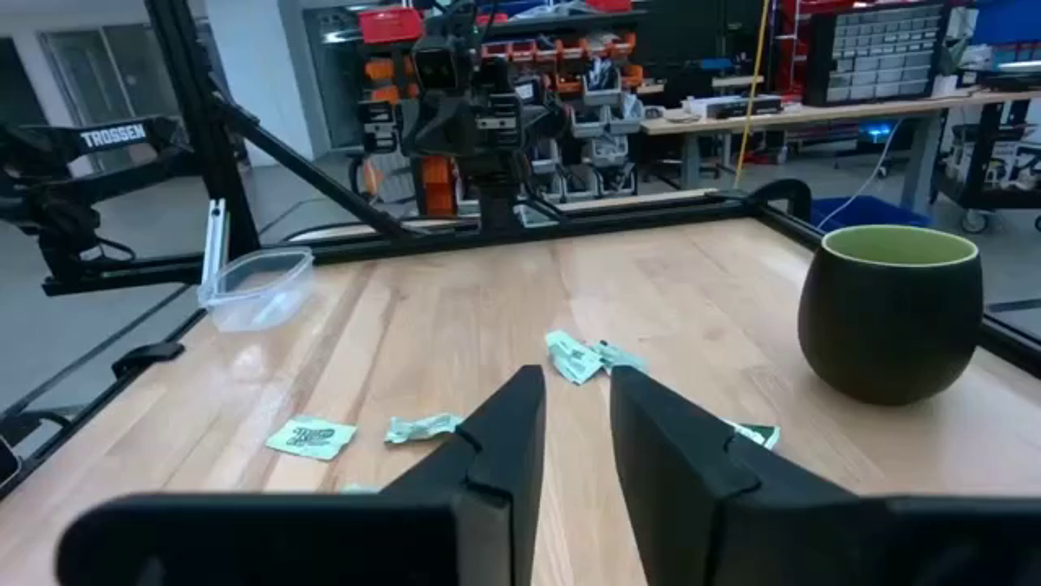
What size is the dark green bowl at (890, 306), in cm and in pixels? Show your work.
Physical span ≈ 12.3 cm
Opposite edges: (890, 227), (890, 404)
Apparent span = 404 - 227 = 177 px
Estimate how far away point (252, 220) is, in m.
0.733
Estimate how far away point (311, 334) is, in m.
0.536
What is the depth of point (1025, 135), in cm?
243.6
